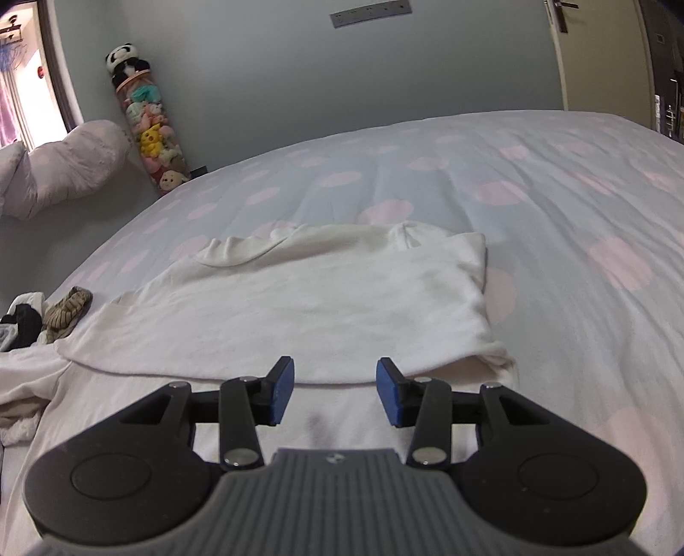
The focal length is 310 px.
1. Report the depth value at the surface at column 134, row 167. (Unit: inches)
65.1 in.
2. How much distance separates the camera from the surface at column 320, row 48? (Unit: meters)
1.346 m.
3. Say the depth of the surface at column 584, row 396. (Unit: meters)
0.136 m.
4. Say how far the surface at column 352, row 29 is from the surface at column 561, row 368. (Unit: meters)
1.781 m.
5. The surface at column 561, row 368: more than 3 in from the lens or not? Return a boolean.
True
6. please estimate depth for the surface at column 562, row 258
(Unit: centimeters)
22.9 cm.
